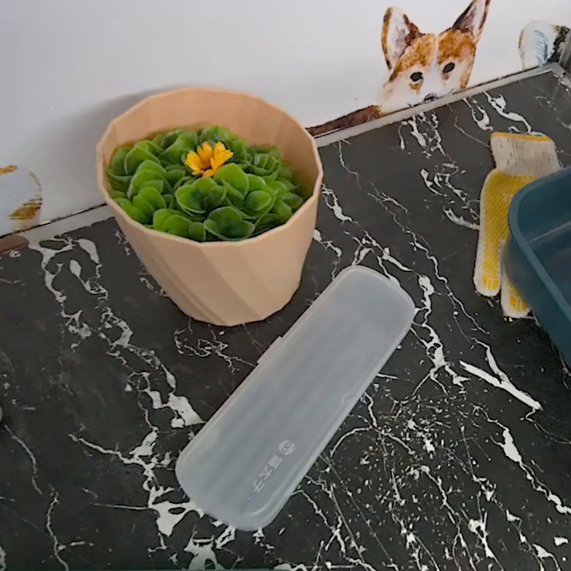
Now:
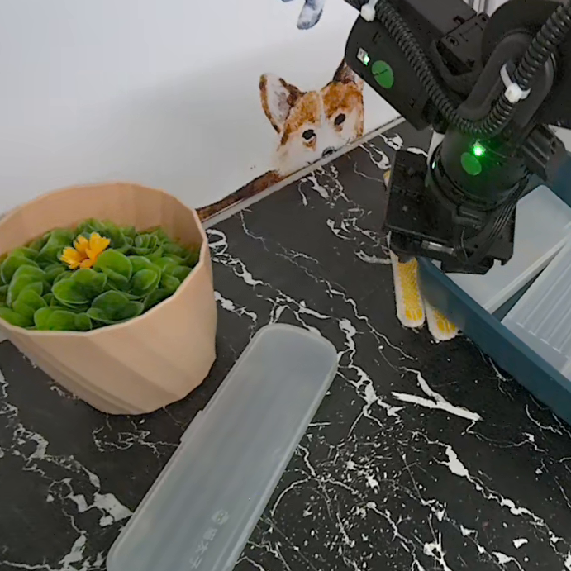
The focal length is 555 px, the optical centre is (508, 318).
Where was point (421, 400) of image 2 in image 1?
[486, 375]
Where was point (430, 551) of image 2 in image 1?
[475, 528]
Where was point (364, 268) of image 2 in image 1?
[450, 227]
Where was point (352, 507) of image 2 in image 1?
[407, 466]
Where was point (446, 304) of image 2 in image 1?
[526, 283]
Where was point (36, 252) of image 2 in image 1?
[161, 149]
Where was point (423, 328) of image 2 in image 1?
[496, 300]
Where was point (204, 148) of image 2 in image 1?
[318, 70]
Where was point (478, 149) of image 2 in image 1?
moved
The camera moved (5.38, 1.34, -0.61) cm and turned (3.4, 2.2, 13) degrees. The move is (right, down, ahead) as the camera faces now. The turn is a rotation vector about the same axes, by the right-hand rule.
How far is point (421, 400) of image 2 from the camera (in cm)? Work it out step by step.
Same point in image 1: (486, 375)
Lens distortion: small
Corrected for the turn = (486, 375) rotated by (-3.4, -2.2, -13) degrees = (482, 414)
Shift in x = 482 - 421 = 61 px
Pixels from centre = 482 - 508 = -26 px
Depth = (focal length · move right - pixels from centre · move ahead) / shift = (555 · 5.38 - (-26) · (-0.61)) / 61 = (2985.9 - 15.86) / 61 = 2970.04 / 61 = 48.7 cm
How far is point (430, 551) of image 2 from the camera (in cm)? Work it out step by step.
Same point in image 1: (475, 528)
Lens distortion: small, but non-square pixels can throw off triangulation
Estimated depth ≈ 42.0 cm
